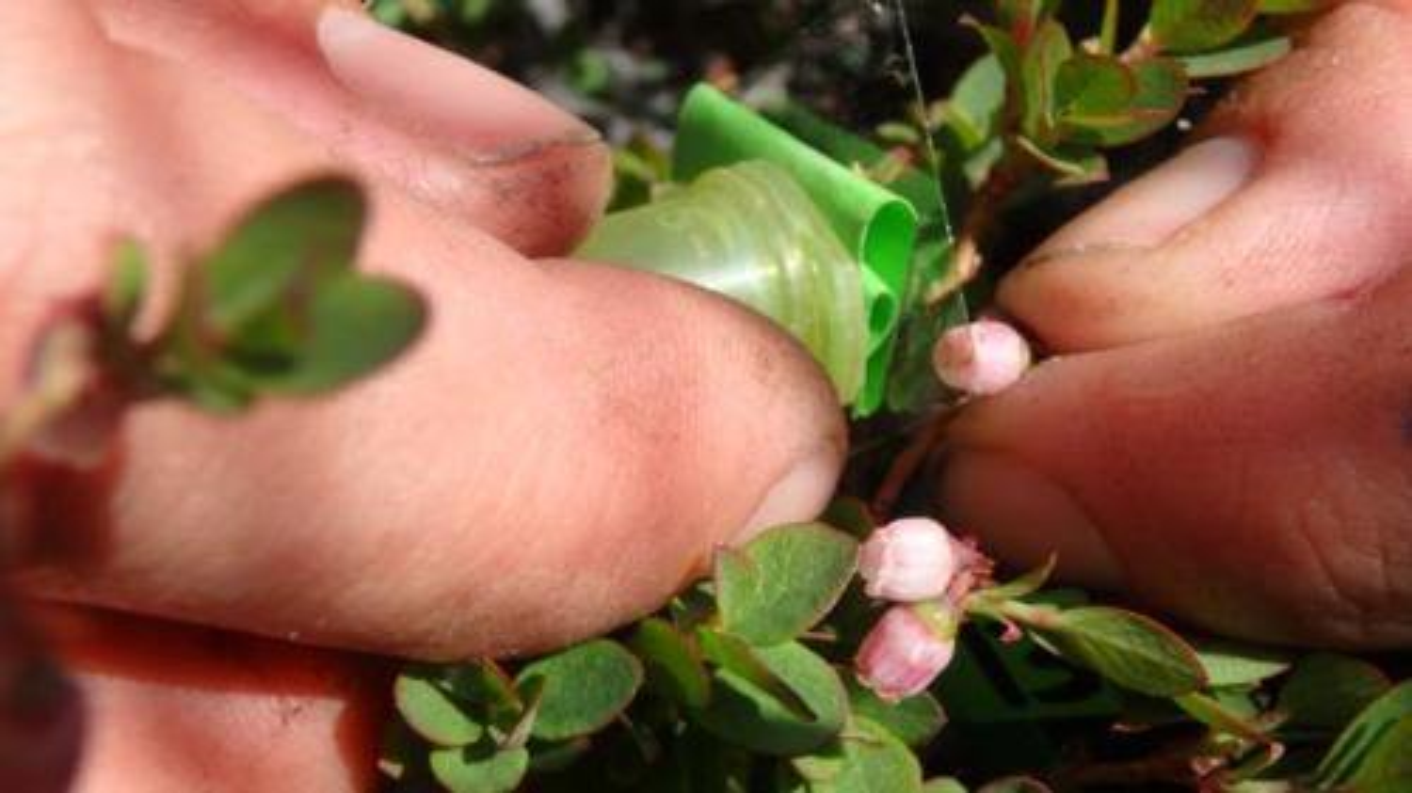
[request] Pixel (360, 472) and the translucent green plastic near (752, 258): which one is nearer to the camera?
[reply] Pixel (360, 472)
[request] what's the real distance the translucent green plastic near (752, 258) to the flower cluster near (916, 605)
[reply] 2.9 cm
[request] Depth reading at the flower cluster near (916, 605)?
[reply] 16.7 cm
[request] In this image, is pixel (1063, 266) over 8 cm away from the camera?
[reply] Yes
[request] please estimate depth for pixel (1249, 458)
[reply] 17.1 cm
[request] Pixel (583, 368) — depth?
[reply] 15.8 cm
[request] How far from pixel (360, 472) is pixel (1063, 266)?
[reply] 5.9 cm
